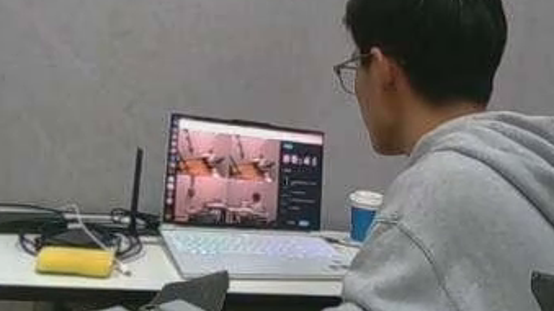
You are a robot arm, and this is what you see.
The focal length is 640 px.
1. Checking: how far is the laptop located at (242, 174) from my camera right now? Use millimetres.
1356 millimetres
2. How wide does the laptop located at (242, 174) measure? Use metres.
0.341 metres
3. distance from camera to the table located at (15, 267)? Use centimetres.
99.6 centimetres
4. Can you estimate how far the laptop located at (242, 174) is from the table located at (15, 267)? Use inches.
19.0 inches
